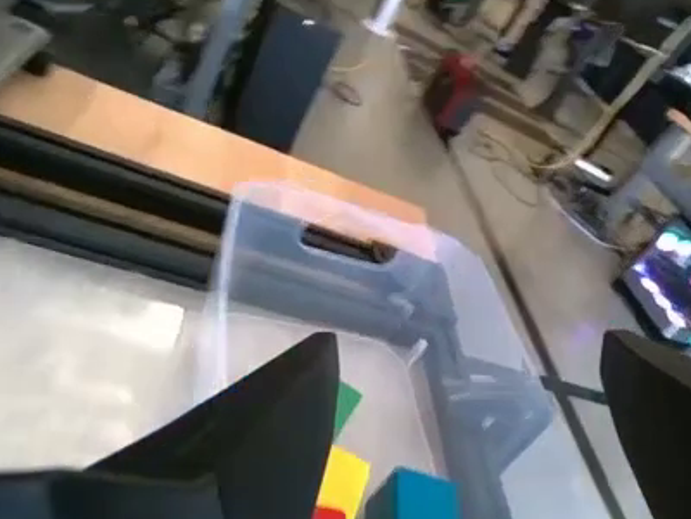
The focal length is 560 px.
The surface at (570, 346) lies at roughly 216.2 cm from the camera.
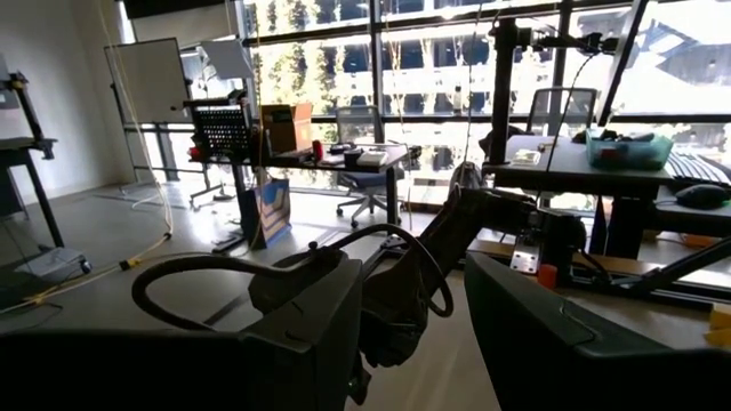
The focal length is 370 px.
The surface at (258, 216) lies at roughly 297.9 cm from the camera.
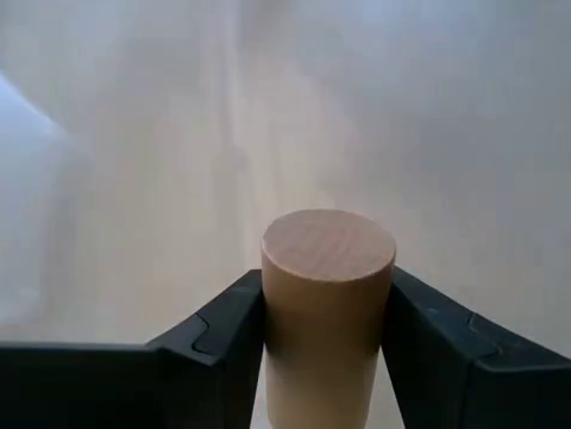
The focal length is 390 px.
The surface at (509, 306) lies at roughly 23.7 cm from the camera.
